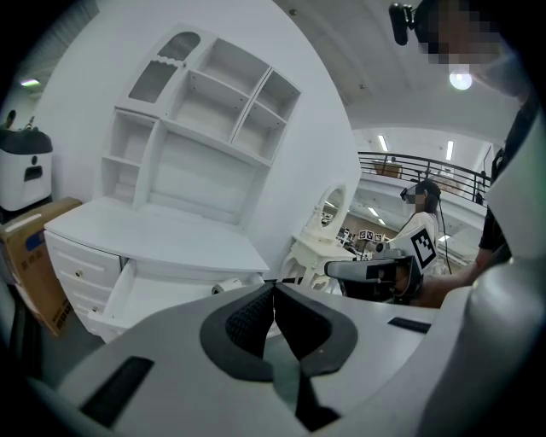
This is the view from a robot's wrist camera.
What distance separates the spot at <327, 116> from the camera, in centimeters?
Looks like 111.9 centimeters.
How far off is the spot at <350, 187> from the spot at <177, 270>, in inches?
Close to 86.0 inches.
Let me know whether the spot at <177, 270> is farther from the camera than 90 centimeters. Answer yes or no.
No
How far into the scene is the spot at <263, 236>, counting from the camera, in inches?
The camera is 49.0 inches from the spot at <263, 236>.
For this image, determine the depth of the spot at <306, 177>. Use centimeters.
126.4 centimeters or so.
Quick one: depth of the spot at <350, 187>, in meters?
It's 1.763 meters away.
